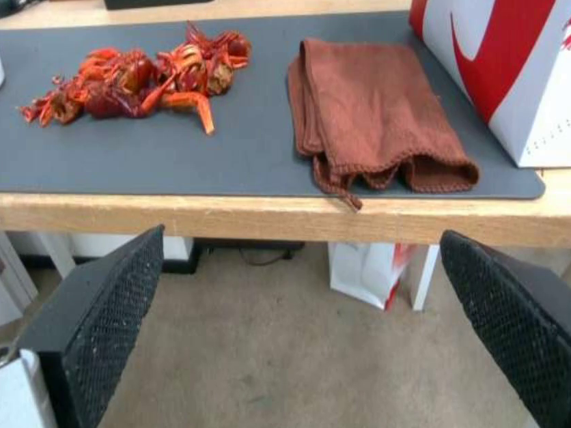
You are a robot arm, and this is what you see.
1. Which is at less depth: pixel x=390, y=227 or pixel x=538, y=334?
pixel x=538, y=334
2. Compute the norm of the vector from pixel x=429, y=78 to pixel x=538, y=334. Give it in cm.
32.9 centimeters
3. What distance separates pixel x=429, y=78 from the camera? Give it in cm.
36.6 centimeters
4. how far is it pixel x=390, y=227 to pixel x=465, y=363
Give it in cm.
88.2 centimeters
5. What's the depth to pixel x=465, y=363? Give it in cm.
94.1 centimeters
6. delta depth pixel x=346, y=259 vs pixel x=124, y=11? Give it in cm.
41.9 centimeters
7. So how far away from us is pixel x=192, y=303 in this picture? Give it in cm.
112.1 centimeters
